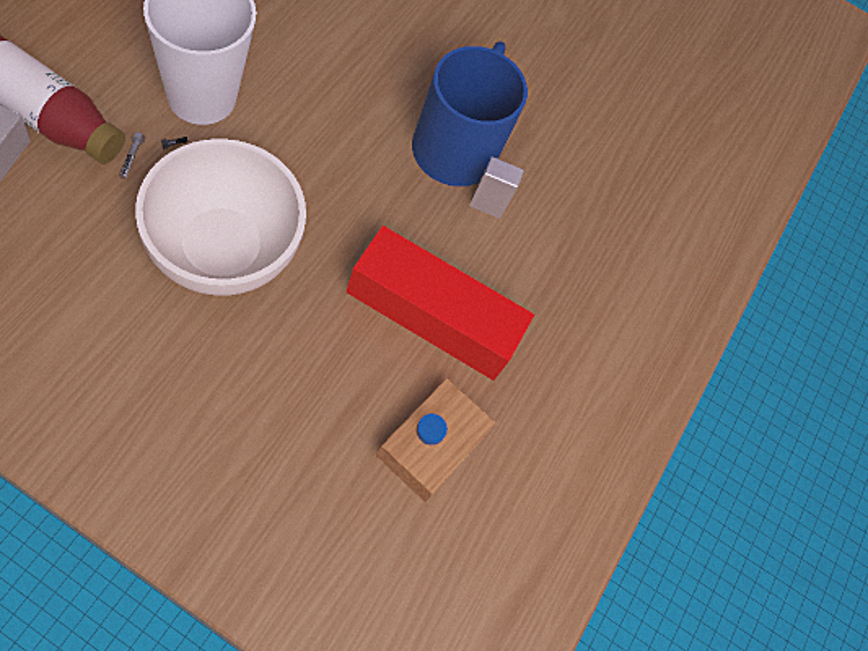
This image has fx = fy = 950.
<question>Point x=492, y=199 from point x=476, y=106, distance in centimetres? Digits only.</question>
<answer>9.2</answer>
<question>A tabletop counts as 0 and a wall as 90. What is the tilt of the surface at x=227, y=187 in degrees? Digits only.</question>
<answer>47</answer>
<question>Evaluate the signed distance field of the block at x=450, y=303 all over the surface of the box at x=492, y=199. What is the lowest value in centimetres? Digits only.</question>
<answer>8.2</answer>
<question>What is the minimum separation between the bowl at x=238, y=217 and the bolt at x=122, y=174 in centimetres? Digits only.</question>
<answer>4.3</answer>
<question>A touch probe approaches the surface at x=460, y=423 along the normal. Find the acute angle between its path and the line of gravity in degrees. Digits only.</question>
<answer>0</answer>
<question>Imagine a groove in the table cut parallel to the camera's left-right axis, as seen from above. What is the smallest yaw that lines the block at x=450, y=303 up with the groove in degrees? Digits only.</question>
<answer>29</answer>
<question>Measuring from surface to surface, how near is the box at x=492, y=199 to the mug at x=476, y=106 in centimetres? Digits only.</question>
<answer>0.5</answer>
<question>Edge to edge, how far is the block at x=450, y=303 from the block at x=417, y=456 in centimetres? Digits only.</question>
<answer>2.9</answer>
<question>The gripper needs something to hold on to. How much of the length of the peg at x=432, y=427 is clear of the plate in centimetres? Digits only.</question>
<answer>0.8</answer>
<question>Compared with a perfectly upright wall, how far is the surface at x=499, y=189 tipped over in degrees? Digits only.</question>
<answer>1</answer>
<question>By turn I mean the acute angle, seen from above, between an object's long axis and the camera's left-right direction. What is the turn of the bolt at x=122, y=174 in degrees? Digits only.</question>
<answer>79</answer>
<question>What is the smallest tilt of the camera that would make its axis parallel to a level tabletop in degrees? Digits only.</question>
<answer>64</answer>
